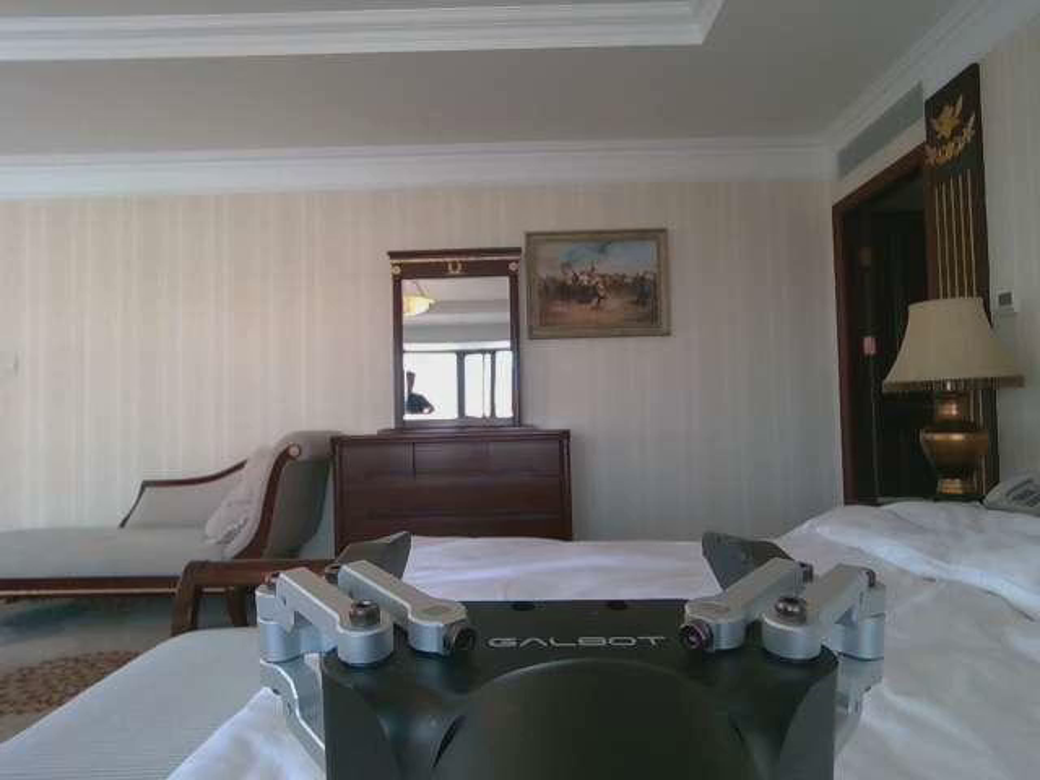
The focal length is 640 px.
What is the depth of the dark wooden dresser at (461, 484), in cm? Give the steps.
Real size ≈ 111.9 cm
Edges: (336, 492), (569, 479)
Size in the image = sqrt((569 - 336)^2 + (492 - 479)^2) = 233 px
Depth = focal length * real size / size in the image = 640 * 111.9 / 233 = 307.4 cm
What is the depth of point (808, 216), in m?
3.611
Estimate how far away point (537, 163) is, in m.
3.602
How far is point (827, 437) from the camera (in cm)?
356.3
